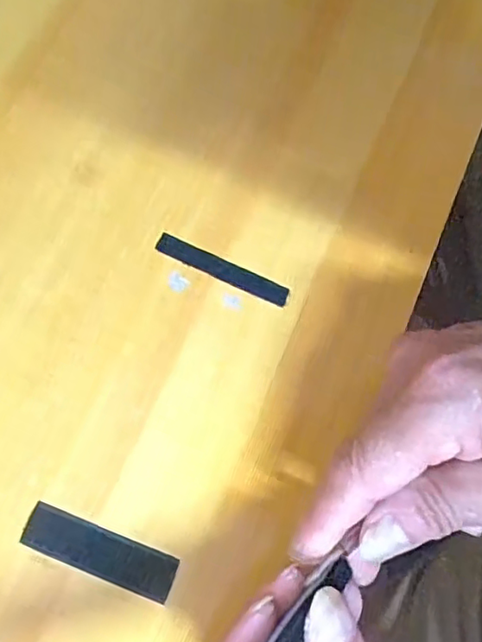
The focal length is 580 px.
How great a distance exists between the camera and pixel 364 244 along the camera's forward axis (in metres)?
0.302

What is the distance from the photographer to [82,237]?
30.1 cm

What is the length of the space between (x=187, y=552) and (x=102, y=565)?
3.8cm

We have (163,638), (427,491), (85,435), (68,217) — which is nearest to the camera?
(427,491)

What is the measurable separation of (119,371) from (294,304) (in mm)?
92

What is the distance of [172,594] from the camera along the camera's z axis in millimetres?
255

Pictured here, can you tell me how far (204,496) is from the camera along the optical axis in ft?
0.881

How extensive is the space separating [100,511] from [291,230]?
167 mm

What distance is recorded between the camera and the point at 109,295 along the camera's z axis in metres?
0.293

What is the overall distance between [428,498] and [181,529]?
11.6 centimetres

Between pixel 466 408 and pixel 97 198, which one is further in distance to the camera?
pixel 97 198

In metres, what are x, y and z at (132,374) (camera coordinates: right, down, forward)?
(-0.053, 0.026, 0.284)

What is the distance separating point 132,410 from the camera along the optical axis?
0.917 feet

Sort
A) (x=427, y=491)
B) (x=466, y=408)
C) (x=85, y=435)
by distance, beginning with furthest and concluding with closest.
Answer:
(x=85, y=435)
(x=427, y=491)
(x=466, y=408)

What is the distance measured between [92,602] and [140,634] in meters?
0.025

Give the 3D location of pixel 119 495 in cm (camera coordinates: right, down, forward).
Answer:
(-5.6, 8.0, 26.8)

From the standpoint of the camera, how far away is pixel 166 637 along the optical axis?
249 mm

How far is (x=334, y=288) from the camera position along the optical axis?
0.966ft

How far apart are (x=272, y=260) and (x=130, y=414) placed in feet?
0.344

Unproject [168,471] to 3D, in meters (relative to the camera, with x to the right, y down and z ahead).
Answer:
(-0.034, 0.070, 0.272)

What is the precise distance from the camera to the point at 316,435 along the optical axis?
27.4cm

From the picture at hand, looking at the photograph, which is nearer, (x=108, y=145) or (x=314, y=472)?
(x=314, y=472)

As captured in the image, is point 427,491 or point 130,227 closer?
point 427,491
